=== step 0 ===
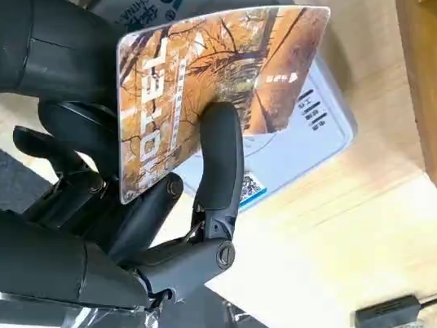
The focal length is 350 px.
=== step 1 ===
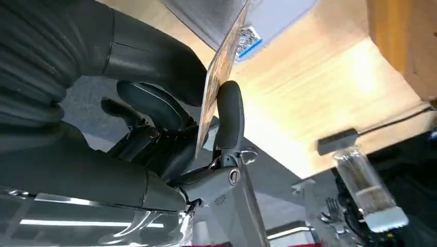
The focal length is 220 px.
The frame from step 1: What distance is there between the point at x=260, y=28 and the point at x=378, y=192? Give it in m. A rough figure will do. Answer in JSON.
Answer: {"estimate_m": 0.41}
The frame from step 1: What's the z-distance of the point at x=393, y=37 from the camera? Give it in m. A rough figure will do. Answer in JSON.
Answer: {"estimate_m": 0.22}
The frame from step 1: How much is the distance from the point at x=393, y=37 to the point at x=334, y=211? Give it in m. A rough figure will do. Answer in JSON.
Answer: {"estimate_m": 1.84}
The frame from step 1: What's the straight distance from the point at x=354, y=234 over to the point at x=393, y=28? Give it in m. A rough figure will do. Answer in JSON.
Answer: {"estimate_m": 1.90}
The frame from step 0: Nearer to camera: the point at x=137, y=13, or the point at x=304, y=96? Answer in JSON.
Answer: {"estimate": "point at x=137, y=13"}
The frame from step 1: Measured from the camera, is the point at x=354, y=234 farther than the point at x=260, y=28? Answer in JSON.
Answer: {"estimate": true}
